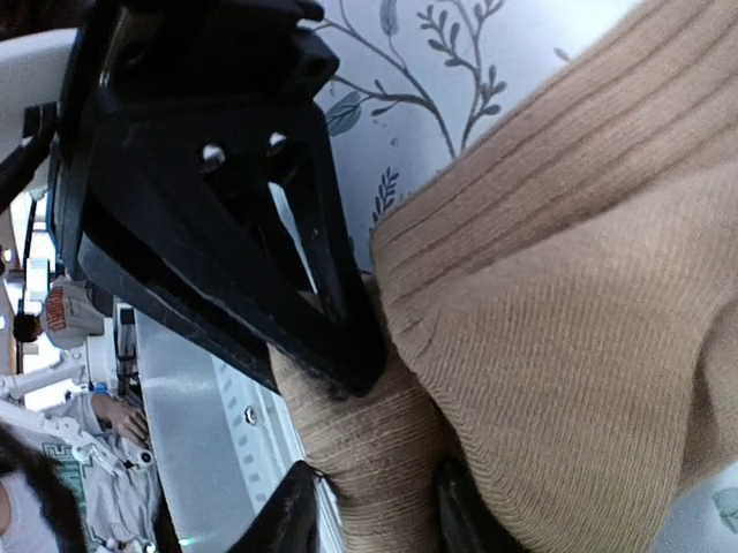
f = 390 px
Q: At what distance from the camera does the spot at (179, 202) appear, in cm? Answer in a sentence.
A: The z-distance from the camera to the spot at (179, 202) is 6.6 cm.
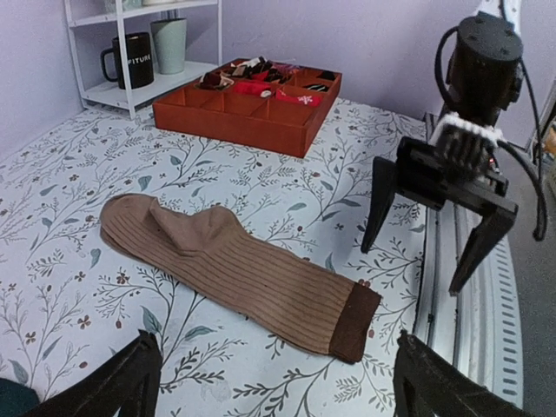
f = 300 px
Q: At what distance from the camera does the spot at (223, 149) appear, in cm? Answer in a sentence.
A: The z-distance from the camera to the spot at (223, 149) is 43.6 cm.
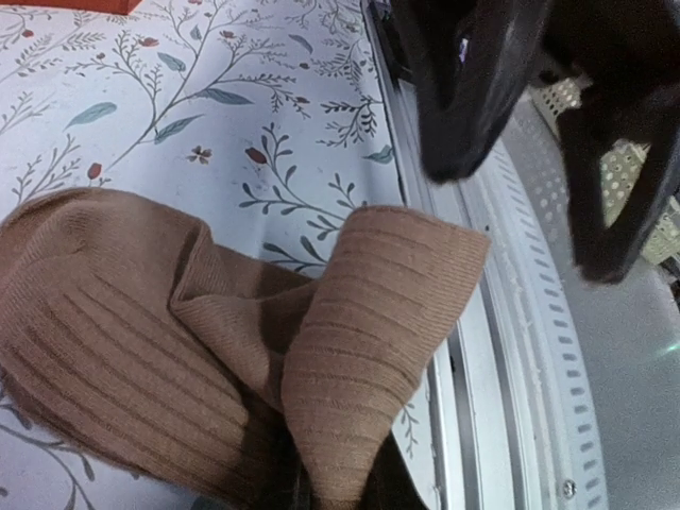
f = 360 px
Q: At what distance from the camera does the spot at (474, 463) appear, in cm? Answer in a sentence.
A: The z-distance from the camera to the spot at (474, 463) is 12.0 cm.
